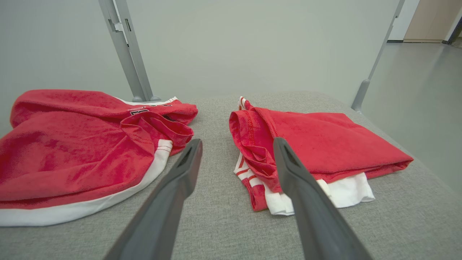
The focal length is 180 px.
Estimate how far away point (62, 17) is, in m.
0.51
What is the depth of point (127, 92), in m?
0.68
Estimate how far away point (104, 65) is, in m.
0.61
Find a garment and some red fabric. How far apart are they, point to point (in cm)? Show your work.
Garment: at (88, 145), depth ~ 21.1 cm
Red fabric: at (340, 151), depth ~ 21.6 cm
Difference in the image plane ~ 30.8 cm
Depth difference = 21.6 - 21.1 = 0.5 cm
Distance = sqrt(difference in the image plane**2 + depth difference**2) = sqrt(30.8**2 + 0.5**2) = 30.8 cm
